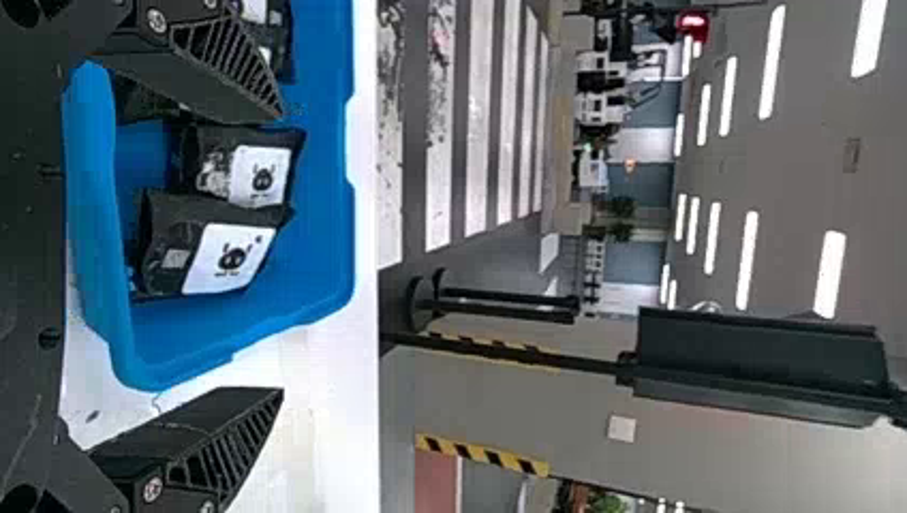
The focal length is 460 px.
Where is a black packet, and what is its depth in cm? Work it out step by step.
Location: (206, 240)
Endpoints: (135, 244), (264, 261)
Apparent span = sqrt((264 - 135)**2 + (261 - 244)**2) = 130 px
Physical span ~ 9.8 cm
Depth = focal length * physical span / apparent span = 460 * 9.8 / 130 = 34.7 cm
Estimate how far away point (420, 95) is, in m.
2.52
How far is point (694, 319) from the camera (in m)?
1.60
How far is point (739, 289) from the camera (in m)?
5.68
